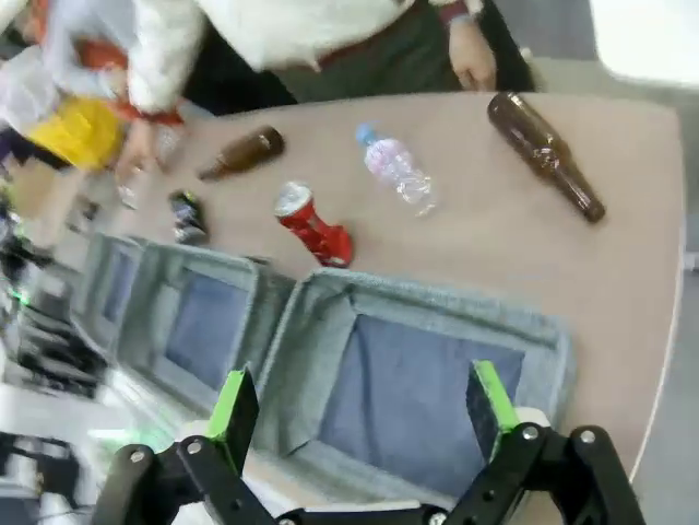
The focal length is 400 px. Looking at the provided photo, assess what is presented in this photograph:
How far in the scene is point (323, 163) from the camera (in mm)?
613

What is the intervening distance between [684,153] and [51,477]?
222.2 centimetres

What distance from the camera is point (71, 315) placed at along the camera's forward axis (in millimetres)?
741

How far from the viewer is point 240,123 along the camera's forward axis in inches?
31.41

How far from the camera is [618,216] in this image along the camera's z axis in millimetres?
360

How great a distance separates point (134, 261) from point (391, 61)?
0.672m

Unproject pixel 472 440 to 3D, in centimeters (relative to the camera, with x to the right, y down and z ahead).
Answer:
(12.0, 16.8, 35.7)

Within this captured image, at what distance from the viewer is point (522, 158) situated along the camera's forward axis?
17.39 inches

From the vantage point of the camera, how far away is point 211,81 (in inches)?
41.73

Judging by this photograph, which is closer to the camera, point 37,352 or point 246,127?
point 246,127

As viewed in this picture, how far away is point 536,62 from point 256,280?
165.6 centimetres

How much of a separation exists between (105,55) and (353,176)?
902 mm

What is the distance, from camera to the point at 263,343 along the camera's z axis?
1.535 ft

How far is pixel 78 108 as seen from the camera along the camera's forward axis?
1697mm

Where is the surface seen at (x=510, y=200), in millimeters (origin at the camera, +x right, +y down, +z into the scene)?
(187, -80, 434)

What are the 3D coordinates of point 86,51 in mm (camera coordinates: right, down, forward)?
(-752, -621, 835)

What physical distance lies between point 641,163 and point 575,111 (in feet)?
0.373

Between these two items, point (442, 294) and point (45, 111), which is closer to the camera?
point (442, 294)

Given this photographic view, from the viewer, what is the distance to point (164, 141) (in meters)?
0.984

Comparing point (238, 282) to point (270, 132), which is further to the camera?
point (270, 132)

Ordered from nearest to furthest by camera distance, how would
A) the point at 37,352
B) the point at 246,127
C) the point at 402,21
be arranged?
1. the point at 402,21
2. the point at 246,127
3. the point at 37,352

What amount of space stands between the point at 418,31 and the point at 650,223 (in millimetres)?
476

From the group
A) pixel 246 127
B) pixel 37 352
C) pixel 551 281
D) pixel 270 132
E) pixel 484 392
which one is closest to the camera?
pixel 484 392
